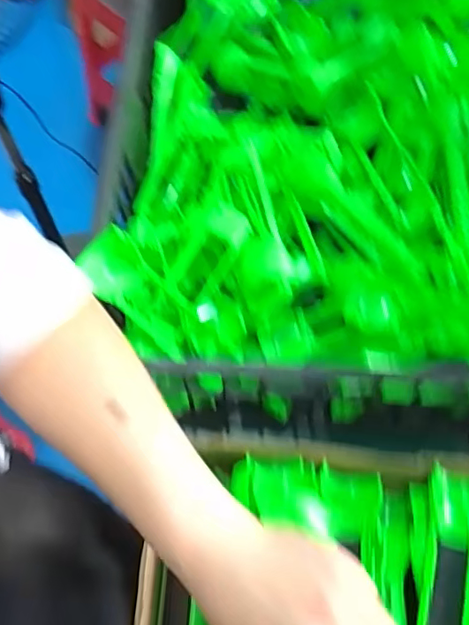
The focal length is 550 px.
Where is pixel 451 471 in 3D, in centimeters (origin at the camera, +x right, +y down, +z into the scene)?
(17.5, 13.0, 44.8)

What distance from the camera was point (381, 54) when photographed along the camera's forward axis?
656 millimetres

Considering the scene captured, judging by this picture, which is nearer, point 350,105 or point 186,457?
point 186,457

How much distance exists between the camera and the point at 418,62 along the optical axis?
640 millimetres

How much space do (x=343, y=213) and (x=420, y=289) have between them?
104 mm

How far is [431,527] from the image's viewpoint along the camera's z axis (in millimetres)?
416

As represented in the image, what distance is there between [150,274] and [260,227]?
0.387 feet

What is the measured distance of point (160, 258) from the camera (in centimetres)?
50.0

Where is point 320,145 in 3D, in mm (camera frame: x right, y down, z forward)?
(79, -154, 533)

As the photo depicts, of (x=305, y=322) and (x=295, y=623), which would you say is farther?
(x=305, y=322)

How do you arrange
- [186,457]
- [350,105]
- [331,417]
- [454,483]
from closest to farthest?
[186,457], [454,483], [331,417], [350,105]

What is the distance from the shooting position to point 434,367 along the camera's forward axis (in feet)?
1.535

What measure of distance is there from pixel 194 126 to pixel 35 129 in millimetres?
578

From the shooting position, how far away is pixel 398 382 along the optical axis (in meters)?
0.479

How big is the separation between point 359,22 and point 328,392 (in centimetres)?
46.5

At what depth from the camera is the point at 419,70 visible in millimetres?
639

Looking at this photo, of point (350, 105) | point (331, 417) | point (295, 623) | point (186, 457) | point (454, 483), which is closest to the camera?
point (295, 623)

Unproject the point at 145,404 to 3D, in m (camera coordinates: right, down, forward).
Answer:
(-0.051, 0.053, 0.307)

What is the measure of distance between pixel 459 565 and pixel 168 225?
15.98 inches

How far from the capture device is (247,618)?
0.855ft

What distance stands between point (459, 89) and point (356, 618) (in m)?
0.558

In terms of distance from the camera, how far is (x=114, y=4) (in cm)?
130.0

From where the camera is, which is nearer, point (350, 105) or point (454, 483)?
point (454, 483)
